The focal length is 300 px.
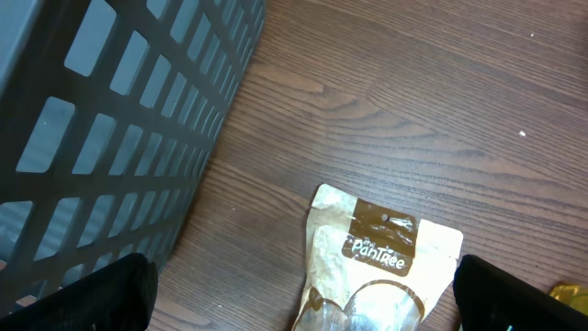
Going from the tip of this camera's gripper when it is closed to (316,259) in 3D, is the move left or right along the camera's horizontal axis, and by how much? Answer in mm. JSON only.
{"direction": "right", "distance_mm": 22}

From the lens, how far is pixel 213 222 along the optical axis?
0.328 meters

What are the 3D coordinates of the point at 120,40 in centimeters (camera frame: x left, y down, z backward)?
(7.0, -5.0, -11.8)

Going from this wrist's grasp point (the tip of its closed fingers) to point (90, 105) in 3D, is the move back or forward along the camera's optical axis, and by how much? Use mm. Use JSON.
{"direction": "forward", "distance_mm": 21}

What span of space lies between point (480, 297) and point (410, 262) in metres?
0.237

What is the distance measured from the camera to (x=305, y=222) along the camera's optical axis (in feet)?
1.060

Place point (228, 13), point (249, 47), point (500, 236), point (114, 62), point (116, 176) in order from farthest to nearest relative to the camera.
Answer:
point (500, 236) > point (249, 47) > point (228, 13) > point (116, 176) > point (114, 62)

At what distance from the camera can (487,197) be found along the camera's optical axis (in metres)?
0.317

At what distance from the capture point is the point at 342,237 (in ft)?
0.991

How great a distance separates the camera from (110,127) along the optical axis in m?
0.134

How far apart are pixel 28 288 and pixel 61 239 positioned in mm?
21

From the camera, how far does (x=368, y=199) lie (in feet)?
1.057

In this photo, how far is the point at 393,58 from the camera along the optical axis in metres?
0.333

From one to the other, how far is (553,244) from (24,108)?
0.429 metres

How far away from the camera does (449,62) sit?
0.329 m

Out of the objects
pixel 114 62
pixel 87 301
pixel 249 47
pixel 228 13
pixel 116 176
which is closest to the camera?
pixel 87 301

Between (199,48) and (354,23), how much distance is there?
0.214 meters

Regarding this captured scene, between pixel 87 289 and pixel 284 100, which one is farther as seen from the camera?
pixel 284 100

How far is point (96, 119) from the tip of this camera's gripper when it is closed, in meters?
0.102

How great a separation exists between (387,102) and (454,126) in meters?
0.077

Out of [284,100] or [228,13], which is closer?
[228,13]

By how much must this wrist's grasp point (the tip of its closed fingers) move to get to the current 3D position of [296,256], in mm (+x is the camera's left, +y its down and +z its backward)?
(-2, 64, -226)

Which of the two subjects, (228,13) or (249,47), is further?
(249,47)

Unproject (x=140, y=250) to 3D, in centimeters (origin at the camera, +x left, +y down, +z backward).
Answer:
(11.5, 6.3, -22.1)

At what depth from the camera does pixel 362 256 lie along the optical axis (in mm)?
301

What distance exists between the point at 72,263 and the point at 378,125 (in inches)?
11.31

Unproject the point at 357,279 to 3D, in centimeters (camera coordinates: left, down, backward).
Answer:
(-6.3, 11.5, -30.1)
